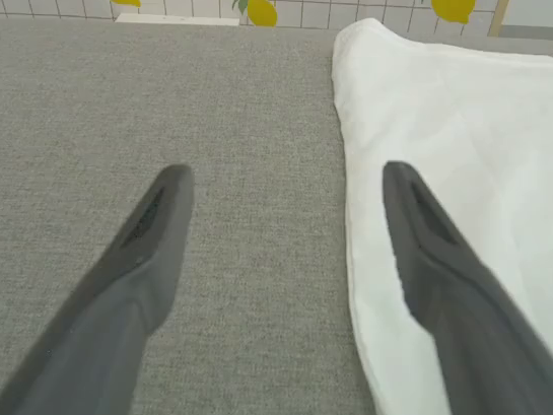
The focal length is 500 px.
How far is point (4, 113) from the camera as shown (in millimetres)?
280

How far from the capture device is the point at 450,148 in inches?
10.20

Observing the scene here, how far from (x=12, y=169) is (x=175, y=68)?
0.405 feet

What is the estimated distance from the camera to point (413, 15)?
873mm

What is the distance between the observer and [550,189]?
239 millimetres

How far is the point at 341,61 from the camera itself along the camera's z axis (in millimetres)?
322

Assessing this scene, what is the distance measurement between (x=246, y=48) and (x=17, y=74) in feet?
0.502

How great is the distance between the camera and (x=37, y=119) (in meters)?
0.275

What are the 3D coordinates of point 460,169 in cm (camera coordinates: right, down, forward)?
(9.0, -1.9, 24.7)

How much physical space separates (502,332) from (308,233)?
13.6 cm

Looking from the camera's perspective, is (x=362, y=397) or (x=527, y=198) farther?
(x=527, y=198)

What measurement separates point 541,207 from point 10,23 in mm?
400

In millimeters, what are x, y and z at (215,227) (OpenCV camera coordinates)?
(-27, 8, 218)

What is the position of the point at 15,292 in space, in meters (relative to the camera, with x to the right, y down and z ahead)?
(-0.100, 0.032, 0.194)

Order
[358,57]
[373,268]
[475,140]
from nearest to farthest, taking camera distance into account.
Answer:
1. [373,268]
2. [475,140]
3. [358,57]

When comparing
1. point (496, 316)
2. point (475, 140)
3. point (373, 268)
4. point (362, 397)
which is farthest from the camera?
point (475, 140)

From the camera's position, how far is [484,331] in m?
0.085

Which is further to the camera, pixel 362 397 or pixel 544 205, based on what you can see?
pixel 544 205

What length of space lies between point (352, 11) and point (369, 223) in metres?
0.748

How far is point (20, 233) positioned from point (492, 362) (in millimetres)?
197

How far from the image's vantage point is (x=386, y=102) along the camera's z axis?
0.288 meters

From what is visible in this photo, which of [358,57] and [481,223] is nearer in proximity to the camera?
[481,223]

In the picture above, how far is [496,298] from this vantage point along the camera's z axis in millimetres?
88
